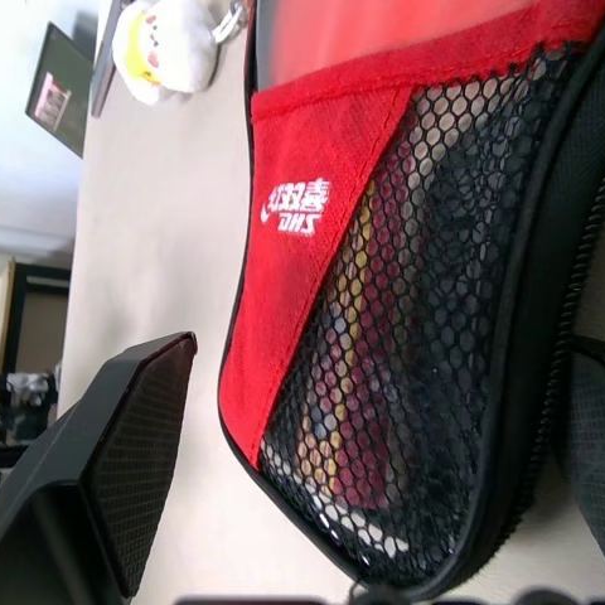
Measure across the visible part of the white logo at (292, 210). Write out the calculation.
Physical span ≈ 1.4 cm
Endpoints: (289, 232), (298, 183)
Span in pixels = √((298 - 289)² + (232 - 183)²) = 50 px
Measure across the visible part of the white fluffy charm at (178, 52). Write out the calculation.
Physical span ≈ 6.3 cm
Endpoints: (112, 52), (217, 52)
Span in pixels = 217 - 112 = 105 px
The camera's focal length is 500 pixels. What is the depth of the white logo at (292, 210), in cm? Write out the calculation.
Depth = focal length × physical span / span in pixels = 500 × 1.4 / 50 = 14.0 cm
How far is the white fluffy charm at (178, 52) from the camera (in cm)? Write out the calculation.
Depth = focal length × physical span / span in pixels = 500 × 6.3 / 105 = 30.0 cm
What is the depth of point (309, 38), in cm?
16.1
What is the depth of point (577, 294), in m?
0.082
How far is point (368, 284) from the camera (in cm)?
11.4
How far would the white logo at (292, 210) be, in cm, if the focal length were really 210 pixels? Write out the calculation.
Depth = focal length × physical span / span in pixels = 210 × 1.4 / 50 = 5.9 cm
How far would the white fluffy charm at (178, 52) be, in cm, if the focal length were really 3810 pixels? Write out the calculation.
Depth = focal length × physical span / span in pixels = 3810 × 6.3 / 105 = 228.6 cm
